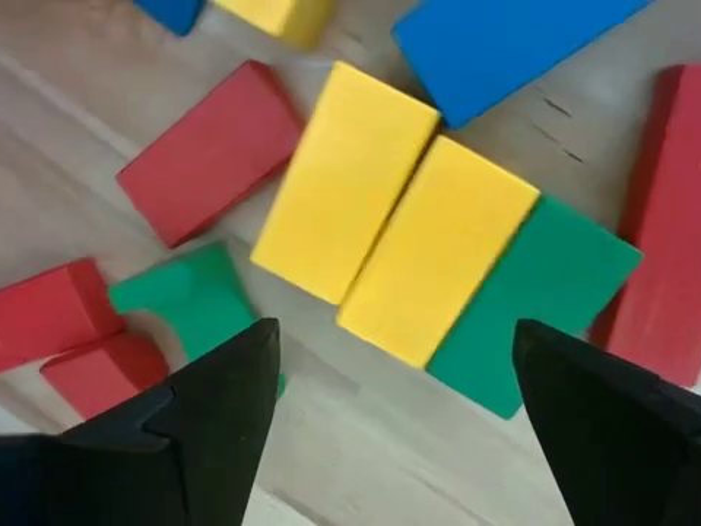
depth to the spot at pixel (510, 65): 115mm
distance from camera to the spot at pixel (336, 75): 121mm
how much farther the spot at pixel (459, 460) is than the spot at pixel (570, 211): 54mm
